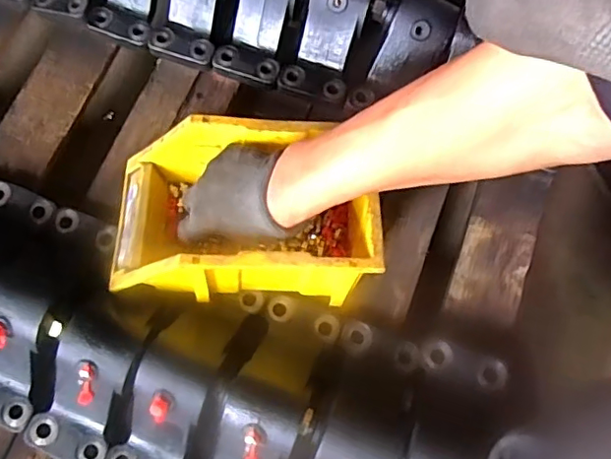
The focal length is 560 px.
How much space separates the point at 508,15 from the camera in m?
0.20

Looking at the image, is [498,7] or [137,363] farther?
[137,363]

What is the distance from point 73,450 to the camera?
526 millimetres

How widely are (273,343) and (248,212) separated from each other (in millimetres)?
149

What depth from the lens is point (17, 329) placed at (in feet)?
1.63

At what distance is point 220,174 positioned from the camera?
505mm

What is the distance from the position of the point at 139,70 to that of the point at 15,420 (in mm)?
492

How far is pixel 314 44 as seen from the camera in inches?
25.91

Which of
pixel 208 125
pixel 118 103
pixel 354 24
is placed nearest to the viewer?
pixel 208 125

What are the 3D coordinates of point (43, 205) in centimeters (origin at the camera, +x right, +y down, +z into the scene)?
(-28.6, -2.6, 59.5)

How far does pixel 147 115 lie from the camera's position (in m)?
0.66

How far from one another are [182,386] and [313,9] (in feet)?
1.43

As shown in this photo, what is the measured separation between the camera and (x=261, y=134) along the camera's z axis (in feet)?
1.75

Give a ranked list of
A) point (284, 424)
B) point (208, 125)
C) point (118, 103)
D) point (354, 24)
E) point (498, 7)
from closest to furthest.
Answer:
point (498, 7) < point (284, 424) < point (208, 125) < point (354, 24) < point (118, 103)

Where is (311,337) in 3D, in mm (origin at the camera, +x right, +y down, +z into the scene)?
(6, 109, 570)

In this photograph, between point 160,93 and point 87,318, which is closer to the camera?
point 87,318

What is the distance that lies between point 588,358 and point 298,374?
410mm

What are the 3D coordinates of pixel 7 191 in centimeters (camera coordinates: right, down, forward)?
(-32.8, -4.2, 59.7)

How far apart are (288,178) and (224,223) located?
0.07 metres

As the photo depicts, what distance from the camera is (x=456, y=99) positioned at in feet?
1.18

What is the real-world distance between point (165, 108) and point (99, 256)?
19.7cm

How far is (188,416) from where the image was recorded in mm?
497
